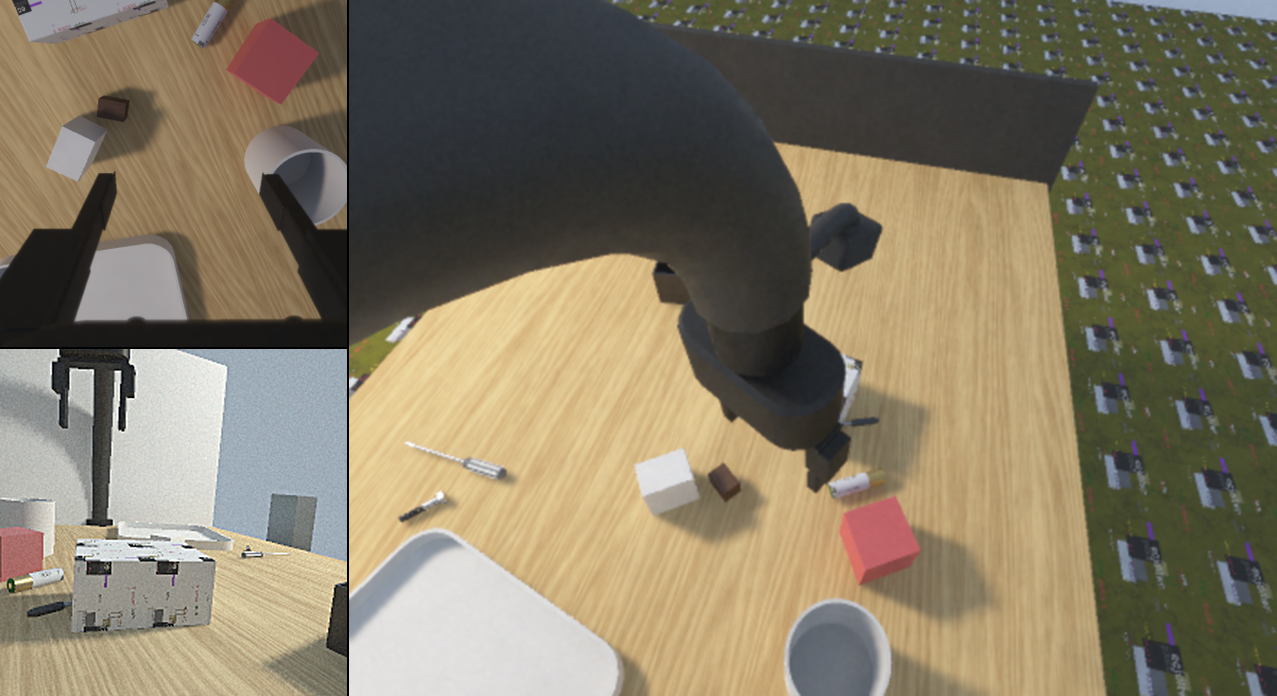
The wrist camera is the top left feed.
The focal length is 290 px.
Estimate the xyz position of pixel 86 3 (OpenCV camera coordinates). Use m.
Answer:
(-0.077, -0.152, 0.255)

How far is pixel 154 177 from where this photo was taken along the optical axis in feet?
1.281

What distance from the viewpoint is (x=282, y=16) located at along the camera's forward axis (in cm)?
31.2

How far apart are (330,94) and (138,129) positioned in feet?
0.776

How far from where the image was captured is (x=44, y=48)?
331 millimetres

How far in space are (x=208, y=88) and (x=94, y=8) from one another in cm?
15.0

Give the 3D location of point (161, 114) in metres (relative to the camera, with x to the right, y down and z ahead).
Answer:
(-0.015, -0.072, 0.358)

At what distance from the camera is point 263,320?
6.2cm

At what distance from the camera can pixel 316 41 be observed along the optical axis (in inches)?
12.63

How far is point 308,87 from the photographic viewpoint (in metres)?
0.340

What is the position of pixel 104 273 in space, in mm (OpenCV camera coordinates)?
(-103, 149, 450)

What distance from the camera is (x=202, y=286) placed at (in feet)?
1.507

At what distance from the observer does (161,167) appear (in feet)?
1.263

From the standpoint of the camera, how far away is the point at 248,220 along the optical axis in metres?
0.413
